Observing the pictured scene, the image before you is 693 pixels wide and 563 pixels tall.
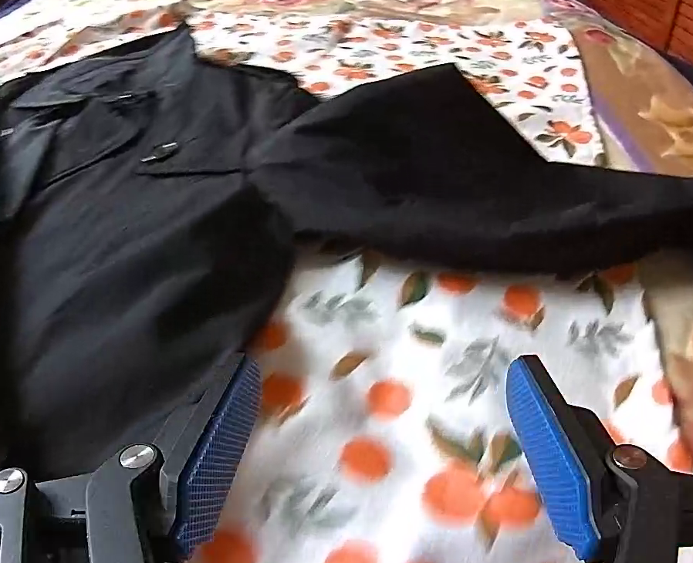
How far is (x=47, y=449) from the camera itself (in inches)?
6.87

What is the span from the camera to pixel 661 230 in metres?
0.239

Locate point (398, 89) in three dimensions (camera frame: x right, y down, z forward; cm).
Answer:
(3.1, -11.8, 28.8)

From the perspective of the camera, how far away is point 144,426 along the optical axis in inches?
7.42

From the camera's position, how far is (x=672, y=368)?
191 mm

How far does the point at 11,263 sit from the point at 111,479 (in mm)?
263

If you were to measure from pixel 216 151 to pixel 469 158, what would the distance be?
183 millimetres

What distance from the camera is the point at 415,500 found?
0.175m

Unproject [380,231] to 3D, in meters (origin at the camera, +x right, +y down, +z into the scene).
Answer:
(0.017, -0.025, 0.252)

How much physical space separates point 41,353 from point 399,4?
0.794 meters

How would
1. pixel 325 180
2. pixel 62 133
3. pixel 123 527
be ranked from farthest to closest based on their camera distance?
pixel 62 133 → pixel 325 180 → pixel 123 527

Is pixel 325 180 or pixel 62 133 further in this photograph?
pixel 62 133

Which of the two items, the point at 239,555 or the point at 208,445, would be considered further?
the point at 239,555

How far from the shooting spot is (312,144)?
287 mm

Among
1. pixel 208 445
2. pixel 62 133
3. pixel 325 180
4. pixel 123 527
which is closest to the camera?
pixel 123 527

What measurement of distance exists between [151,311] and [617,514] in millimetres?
224

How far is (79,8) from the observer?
2.614 ft

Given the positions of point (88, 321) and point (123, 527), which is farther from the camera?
point (88, 321)

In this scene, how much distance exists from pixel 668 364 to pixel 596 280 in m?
0.064

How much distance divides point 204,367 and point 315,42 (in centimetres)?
49.1

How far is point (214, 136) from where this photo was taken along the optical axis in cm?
36.8

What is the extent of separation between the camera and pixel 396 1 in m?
0.783

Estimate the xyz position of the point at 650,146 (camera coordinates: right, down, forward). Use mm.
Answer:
(273, -120, 373)
